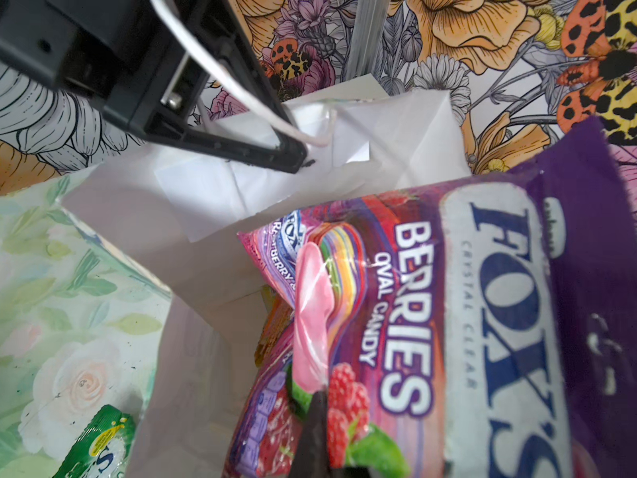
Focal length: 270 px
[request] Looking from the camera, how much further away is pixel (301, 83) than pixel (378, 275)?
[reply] roughly 49.0 cm
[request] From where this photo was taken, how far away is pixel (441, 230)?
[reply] roughly 7.2 cm
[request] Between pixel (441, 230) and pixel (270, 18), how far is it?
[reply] roughly 50.5 cm
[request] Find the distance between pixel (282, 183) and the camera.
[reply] roughly 16.6 cm
